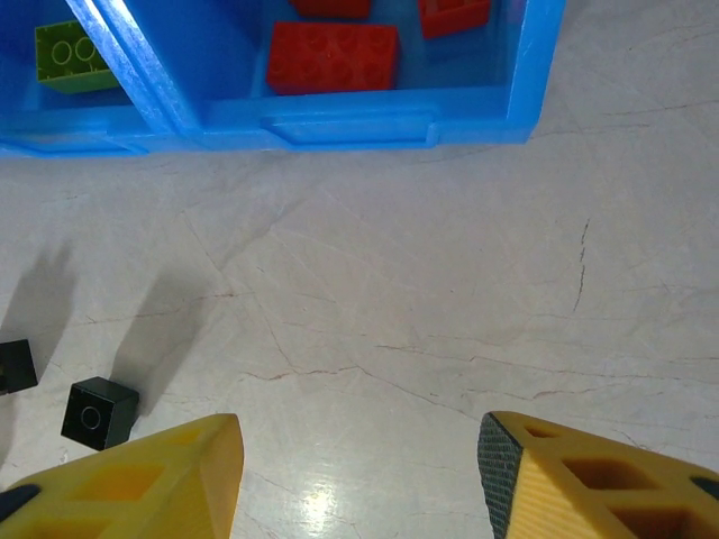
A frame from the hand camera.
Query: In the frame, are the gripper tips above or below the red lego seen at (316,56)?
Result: below
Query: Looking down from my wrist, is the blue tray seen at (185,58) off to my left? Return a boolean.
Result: true
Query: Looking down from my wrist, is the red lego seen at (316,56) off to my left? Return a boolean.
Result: true
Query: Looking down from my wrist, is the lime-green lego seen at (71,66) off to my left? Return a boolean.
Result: true
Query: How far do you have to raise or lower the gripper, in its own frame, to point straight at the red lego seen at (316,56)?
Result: up by 72 mm
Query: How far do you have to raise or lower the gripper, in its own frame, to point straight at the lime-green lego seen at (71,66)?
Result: up by 67 mm
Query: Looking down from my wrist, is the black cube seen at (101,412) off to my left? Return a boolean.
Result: true
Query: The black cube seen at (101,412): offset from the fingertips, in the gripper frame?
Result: left by 145 mm / down by 109 mm / forward by 118 mm
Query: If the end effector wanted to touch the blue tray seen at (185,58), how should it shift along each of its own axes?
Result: left by 71 mm / up by 71 mm / forward by 132 mm
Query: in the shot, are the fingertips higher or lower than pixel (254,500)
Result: higher
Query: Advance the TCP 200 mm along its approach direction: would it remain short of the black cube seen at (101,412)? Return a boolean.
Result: false
